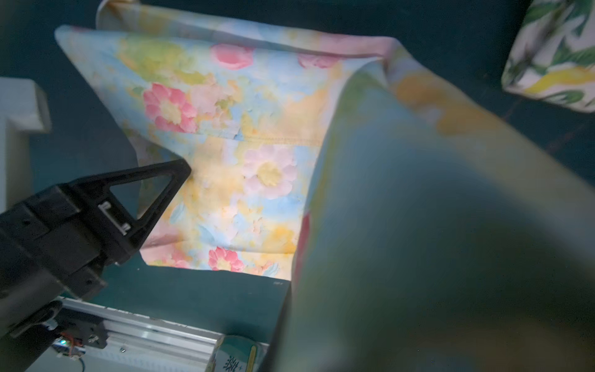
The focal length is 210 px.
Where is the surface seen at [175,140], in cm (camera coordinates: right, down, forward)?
(-10.9, -2.6, 18.5)

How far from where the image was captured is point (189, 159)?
7.48 inches

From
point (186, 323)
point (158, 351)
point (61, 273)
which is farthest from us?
point (158, 351)

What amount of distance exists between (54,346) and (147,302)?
0.774ft

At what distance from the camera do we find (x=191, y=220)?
0.719ft

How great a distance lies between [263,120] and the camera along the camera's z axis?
0.521 feet

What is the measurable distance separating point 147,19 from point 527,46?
0.257 m

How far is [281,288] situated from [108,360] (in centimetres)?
40.7

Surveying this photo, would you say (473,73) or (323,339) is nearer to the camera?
(323,339)

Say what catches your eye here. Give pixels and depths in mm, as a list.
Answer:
- pale flowered skirt [225, 180]: 194 mm

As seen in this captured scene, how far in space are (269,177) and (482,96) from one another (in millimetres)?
177

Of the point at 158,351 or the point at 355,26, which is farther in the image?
the point at 158,351

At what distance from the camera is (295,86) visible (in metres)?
0.143

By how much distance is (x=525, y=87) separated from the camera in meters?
0.143

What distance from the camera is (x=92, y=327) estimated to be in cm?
34.4

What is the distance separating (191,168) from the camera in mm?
194

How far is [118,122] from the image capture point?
0.187 meters

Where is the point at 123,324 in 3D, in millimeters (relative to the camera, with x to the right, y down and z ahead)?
(-289, 234, 343)
